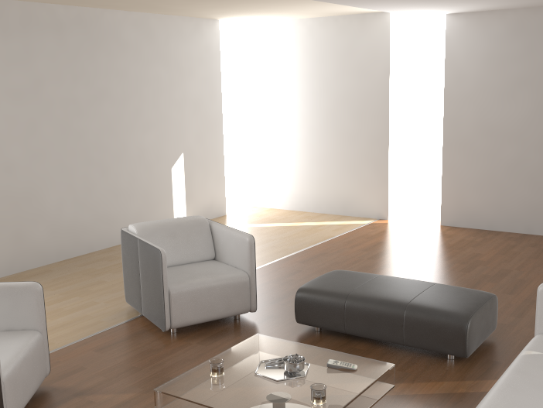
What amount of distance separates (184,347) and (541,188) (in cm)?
485

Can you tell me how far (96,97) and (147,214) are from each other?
1539mm

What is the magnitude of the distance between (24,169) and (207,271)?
2.58m

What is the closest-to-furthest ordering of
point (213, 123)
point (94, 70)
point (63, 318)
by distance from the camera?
point (63, 318)
point (94, 70)
point (213, 123)

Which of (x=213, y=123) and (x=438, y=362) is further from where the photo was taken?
(x=213, y=123)

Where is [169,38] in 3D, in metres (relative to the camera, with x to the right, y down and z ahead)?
(-1.22, -1.98, 8.27)

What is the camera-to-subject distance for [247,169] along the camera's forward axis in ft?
32.8

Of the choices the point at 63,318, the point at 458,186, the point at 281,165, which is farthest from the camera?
the point at 281,165

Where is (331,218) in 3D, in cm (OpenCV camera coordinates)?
(79, 19, 903)

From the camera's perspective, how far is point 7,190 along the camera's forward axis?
6584 millimetres

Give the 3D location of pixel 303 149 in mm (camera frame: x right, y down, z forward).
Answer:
(439, -751, 9413)

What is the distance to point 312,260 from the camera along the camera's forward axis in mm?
6952

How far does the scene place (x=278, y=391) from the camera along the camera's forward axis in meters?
3.35

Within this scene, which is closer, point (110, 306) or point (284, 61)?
point (110, 306)

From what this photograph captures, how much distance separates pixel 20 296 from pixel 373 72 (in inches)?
229

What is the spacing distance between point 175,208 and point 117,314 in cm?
326

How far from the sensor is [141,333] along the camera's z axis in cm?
502

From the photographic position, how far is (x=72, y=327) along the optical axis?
5.19 metres

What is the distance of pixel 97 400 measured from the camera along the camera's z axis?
13.0 feet

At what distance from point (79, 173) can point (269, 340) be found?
13.1ft

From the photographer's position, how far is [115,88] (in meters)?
7.62

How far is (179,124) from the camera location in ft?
28.0

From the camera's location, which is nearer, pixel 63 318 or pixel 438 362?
pixel 438 362
